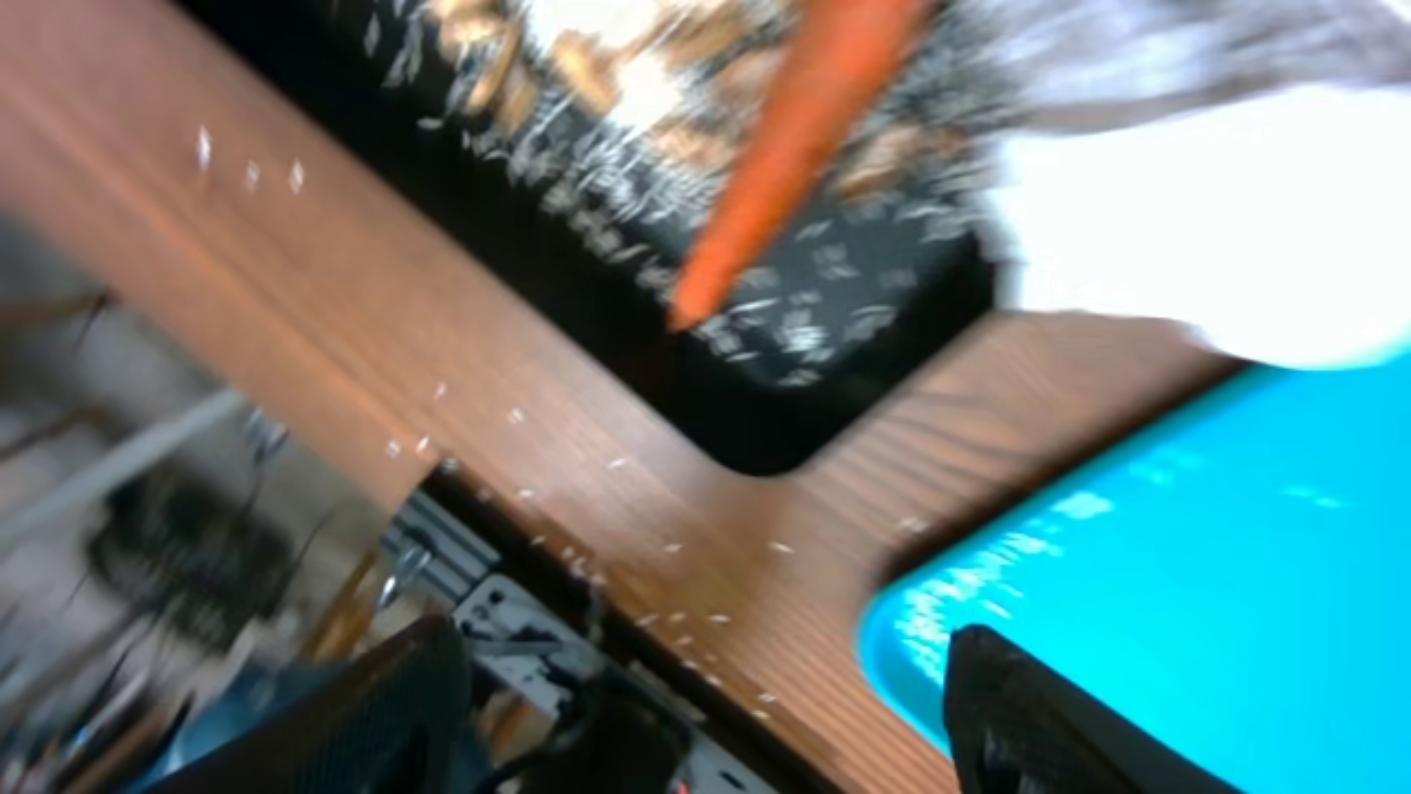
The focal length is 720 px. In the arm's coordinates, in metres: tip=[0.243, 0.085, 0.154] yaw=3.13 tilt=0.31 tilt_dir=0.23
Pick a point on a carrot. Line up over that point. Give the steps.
Carrot: at (854, 36)
Spot straight below the gripper: (855, 263)
Error right in the image ≈ -0.004 m
Error up in the image ≈ 0.066 m
Image right, in the arm's axes = (cos(yaw), sin(yaw)) = (cos(3.13), sin(3.13)) = (-1.000, 0.012)
Image up, in the arm's axes = (-sin(yaw), cos(yaw)) = (-0.012, -1.000)
Move = error right × image right + error up × image up = -0.004 × (-1.000, 0.012) + 0.066 × (-0.012, -1.000) = (0.003, -0.066) m
New position = tip + move = (0.243, 0.085) + (0.003, -0.066) = (0.246, 0.019) m
Length of the move = √(0.003² + (-0.066)²) = 0.066 m
Lined up before moving (within 0.02 m)? 0.066 ≥ 0.02, so no
